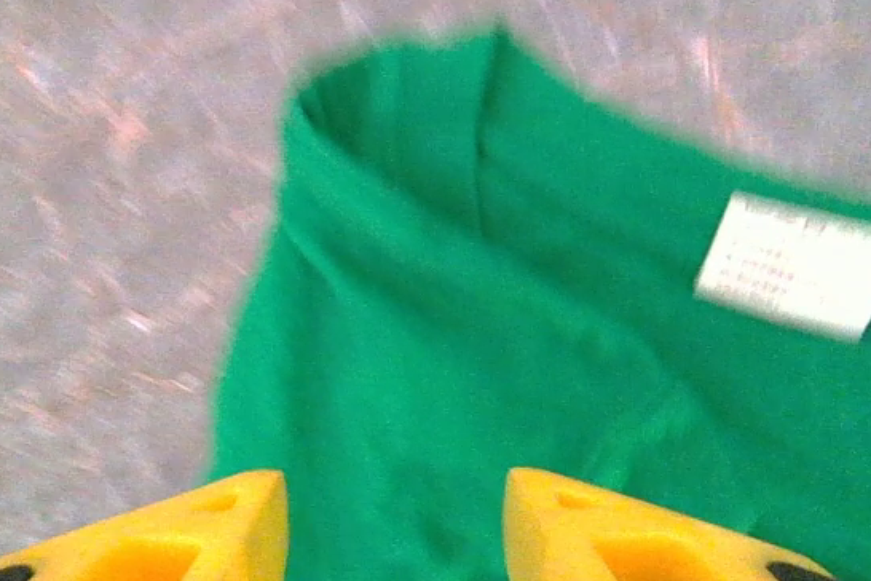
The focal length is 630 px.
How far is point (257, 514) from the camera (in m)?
0.076
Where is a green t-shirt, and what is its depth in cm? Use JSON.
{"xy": [514, 350], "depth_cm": 14.3}
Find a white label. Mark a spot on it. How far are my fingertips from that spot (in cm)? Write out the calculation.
Where the fingertips would meet: pixel (395, 497), depth ≈ 9.3 cm
White label: pixel (798, 264), depth ≈ 12.7 cm
Forward = object depth - fingertip depth = 12.7 - 9.3 = 3.4 cm
Right of the fingertips ≈ 8.3 cm
Down from the fingertips ≈ -3.5 cm
Distance = sqrt(forward^2 + right^2 + down^2) = sqrt(3.4^2 + 8.3^2 + (-3.5)^2) = 9.6 cm
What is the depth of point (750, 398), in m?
0.125
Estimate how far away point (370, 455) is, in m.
0.153
